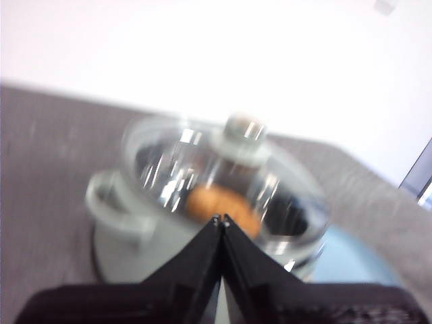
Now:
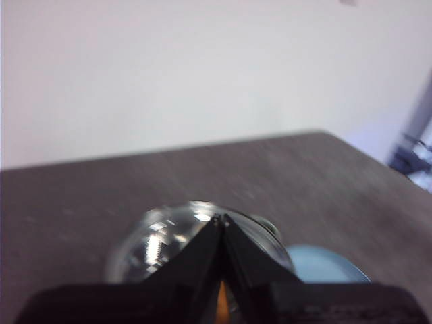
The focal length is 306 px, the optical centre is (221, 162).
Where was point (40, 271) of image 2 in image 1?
[31, 170]
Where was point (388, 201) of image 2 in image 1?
[400, 213]
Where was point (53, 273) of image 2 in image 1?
[46, 175]
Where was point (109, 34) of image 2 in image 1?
out of view
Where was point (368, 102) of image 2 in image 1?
[382, 133]
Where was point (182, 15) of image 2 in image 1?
out of view
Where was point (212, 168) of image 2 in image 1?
hidden
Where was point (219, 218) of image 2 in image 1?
on the gripper
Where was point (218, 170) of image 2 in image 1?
hidden
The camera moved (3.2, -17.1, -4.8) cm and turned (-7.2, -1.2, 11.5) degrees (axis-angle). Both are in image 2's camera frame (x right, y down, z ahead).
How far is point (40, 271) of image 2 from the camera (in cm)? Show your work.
In image 1: (31, 170)
Lens distortion: small
Without the rotation = (31, 170) rotated by (7.2, 1.2, -11.5) degrees = (42, 168)
Disparity in y = 168 - 271 = -103 px
Pixels from centre = 168 - 162 = 6 px
Depth = (focal length × move down - pixels from centre × move ahead) / disparity = (306 × (-17.1) - 6 × (-4.8)) / (-103) = (-5232.6 - (-28.8)) / (-103) = -5203.8 / (-103) = 50.5 cm
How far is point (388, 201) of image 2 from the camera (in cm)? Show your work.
In image 1: (400, 213)
Lens distortion: small
Without the rotation = (400, 213) rotated by (7.2, 1.2, -11.5) degrees = (410, 137)
Disparity in y = 137 - 201 = -64 px
Pixels from centre = 137 - 162 = -25 px
Depth = (focal length × move down - pixels from centre × move ahead) / disparity = (306 × (-17.1) - (-25) × (-4.8)) / (-64) = (-5232.6 - 120) / (-64) = -5352.6 / (-64) = 83.6 cm
